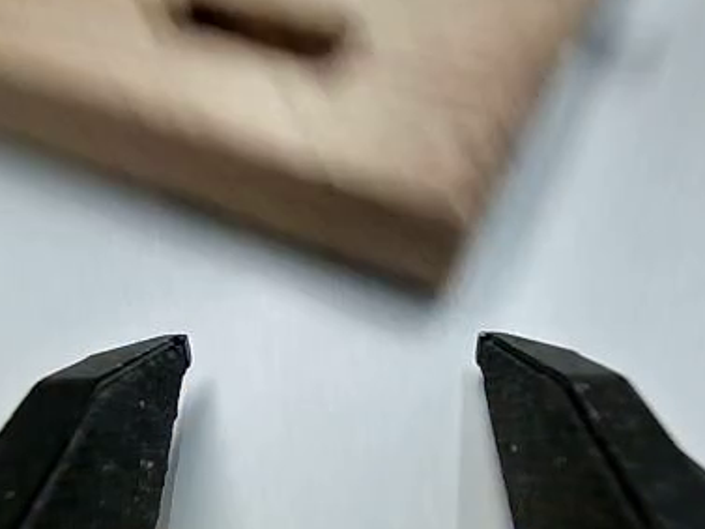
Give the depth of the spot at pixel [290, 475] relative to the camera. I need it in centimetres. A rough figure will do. 10 cm
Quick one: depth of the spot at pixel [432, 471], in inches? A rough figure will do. 4 in
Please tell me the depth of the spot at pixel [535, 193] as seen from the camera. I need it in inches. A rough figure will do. 5 in
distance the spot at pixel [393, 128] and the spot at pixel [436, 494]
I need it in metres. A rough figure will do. 0.06 m
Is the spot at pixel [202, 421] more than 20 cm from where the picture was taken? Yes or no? no
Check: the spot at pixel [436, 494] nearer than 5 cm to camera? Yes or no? no
